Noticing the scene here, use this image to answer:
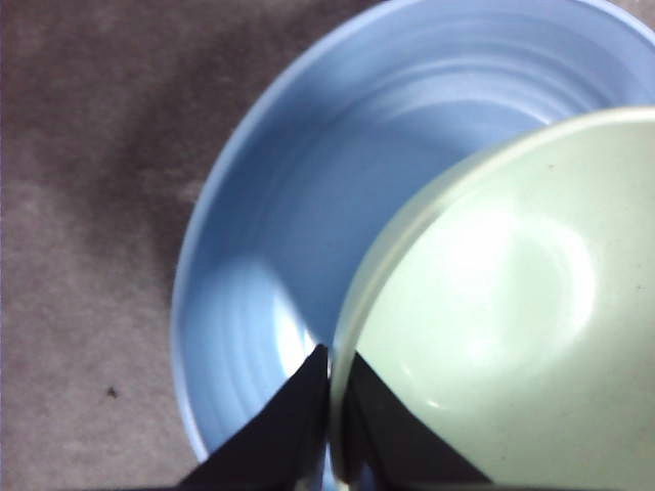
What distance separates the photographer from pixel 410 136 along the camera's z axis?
0.154 m

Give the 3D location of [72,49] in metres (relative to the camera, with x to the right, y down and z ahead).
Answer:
(-0.073, -0.054, 0.129)

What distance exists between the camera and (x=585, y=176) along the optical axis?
14.4 cm

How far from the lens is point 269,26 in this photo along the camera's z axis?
0.141m

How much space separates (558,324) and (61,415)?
0.173 metres

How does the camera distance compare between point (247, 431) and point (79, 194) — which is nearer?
point (247, 431)

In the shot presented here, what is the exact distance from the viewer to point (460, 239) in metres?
0.159

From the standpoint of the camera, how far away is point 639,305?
0.163 metres

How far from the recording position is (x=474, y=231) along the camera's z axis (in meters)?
0.159

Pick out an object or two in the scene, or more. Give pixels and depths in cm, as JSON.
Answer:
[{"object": "green bowl", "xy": [501, 308], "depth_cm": 17.2}, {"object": "blue plate", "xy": [308, 195], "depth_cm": 14.8}]

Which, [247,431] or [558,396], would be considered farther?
[558,396]

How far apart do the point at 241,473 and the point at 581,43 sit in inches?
6.31

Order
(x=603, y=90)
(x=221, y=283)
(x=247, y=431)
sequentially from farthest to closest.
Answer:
1. (x=603, y=90)
2. (x=221, y=283)
3. (x=247, y=431)

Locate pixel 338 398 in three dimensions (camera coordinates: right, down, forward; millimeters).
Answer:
(1, 32, 98)

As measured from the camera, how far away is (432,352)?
0.546 feet

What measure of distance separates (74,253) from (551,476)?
0.563ft

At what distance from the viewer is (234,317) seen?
0.143 m

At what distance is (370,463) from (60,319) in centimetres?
11.1
